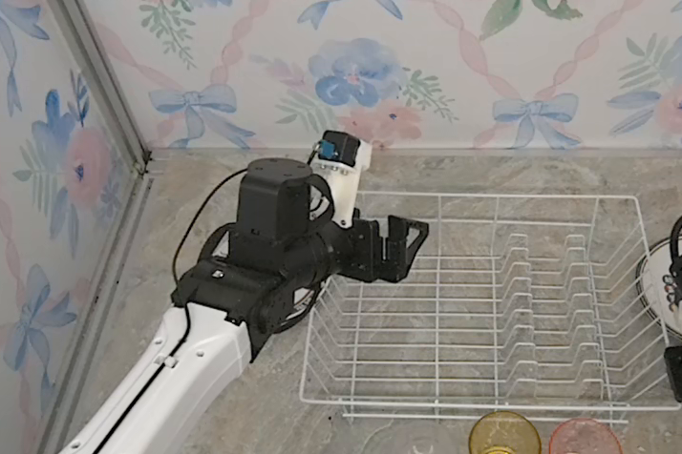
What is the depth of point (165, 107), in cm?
118.7
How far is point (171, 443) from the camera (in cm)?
49.0
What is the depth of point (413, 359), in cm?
98.6
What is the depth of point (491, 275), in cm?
105.4
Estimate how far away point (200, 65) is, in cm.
112.8
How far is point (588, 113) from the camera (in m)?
1.213
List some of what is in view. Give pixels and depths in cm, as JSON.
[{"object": "clear glass cup", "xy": [363, 361], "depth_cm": 97.1}]
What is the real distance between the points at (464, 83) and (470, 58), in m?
0.045
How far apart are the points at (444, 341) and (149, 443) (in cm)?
56.8
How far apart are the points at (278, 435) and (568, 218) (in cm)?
55.0
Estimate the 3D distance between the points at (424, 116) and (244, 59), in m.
0.305
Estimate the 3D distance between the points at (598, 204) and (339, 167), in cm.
58.5
